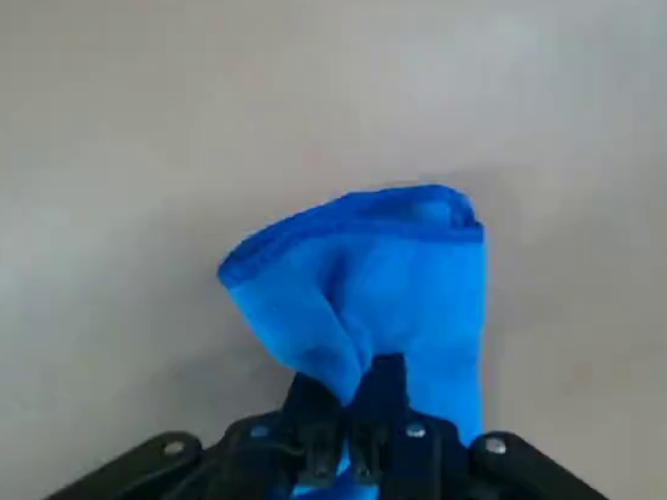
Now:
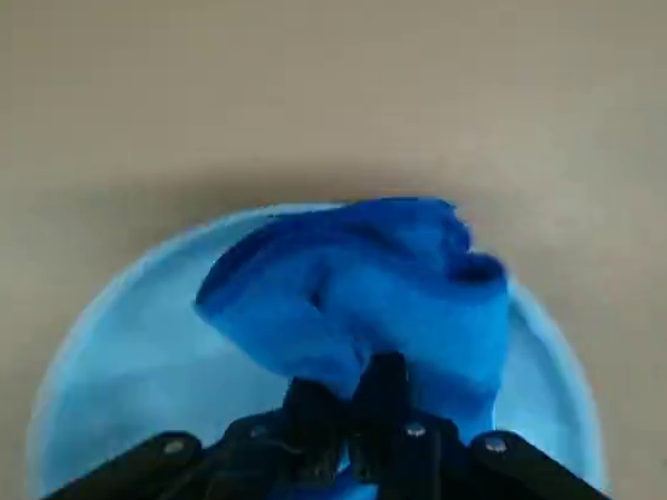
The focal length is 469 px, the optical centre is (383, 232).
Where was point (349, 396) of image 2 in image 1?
moved
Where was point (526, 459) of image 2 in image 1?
on the gripper
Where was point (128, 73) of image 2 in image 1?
out of view
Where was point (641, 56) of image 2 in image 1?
out of view
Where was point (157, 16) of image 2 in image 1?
out of view
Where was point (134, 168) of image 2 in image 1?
out of view
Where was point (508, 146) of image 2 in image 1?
out of view
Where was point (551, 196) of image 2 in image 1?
out of view
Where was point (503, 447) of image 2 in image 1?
on the gripper
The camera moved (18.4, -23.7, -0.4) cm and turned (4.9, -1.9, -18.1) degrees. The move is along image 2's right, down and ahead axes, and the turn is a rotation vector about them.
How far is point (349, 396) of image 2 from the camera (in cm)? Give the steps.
In image 1: it moved, so can't triangulate
Estimated depth ≈ 13.0 cm
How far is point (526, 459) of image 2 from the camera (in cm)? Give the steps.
In image 1: it moves with the camera, so can't triangulate
Estimated depth ≈ 9.2 cm
